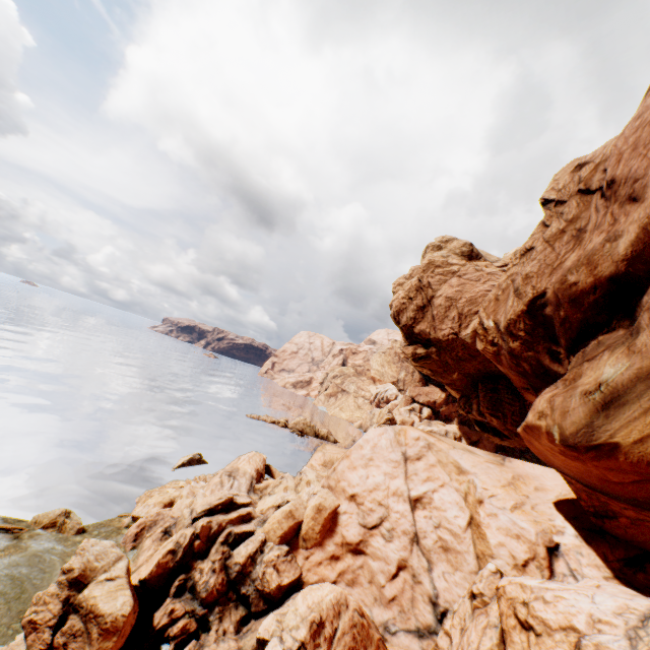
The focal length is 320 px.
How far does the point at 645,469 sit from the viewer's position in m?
7.21

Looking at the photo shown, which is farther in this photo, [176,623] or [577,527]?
[176,623]

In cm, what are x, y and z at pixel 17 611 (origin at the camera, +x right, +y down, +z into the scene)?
(-1076, 1005, 1138)

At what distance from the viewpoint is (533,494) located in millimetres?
12125

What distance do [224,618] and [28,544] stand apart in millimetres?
10096

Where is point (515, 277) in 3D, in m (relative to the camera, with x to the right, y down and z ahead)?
(7.96, -1.97, 13.59)

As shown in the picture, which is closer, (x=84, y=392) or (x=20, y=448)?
(x=20, y=448)

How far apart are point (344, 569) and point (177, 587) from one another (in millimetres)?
6690

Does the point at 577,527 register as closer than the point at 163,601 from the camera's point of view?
Yes

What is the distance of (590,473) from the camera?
28.8 ft

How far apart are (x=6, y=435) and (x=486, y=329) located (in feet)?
113

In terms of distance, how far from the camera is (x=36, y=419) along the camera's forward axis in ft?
95.5

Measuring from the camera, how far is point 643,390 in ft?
23.6

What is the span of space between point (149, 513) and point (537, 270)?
22.0 m

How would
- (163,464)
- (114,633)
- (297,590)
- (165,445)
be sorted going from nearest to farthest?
1. (114,633)
2. (297,590)
3. (163,464)
4. (165,445)

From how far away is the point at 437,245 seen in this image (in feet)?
191

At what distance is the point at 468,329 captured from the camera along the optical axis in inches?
1528

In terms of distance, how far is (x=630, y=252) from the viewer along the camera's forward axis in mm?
7715

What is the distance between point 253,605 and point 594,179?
2025 cm

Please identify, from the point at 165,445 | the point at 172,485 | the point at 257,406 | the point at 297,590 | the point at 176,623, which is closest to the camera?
the point at 176,623

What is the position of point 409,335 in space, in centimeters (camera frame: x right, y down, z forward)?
(1279, 161, 4903)

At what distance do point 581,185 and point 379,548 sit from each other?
15941 mm

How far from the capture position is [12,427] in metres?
26.5
